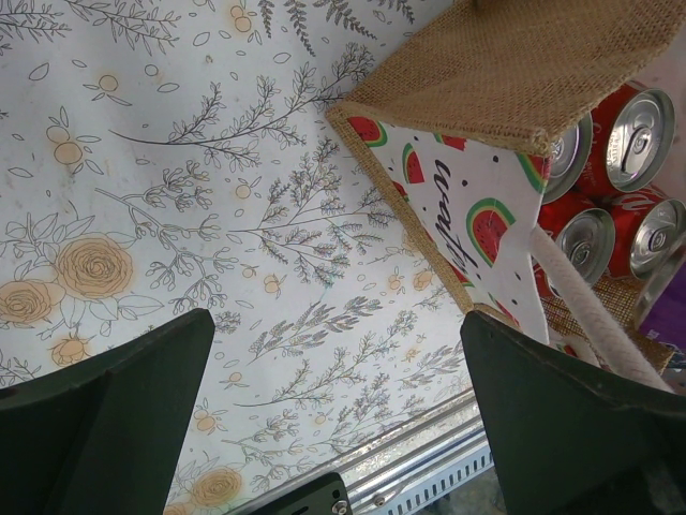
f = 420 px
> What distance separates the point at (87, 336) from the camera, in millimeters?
It's 251 millimeters away.
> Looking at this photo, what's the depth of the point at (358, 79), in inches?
Estimated at 10.5 inches.
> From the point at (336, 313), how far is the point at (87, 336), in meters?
My estimate is 0.165 meters.
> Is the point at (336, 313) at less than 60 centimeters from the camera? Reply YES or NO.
YES
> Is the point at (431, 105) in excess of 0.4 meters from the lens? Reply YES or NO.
NO
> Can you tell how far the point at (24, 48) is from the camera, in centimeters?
I'd say 19.6 centimeters.
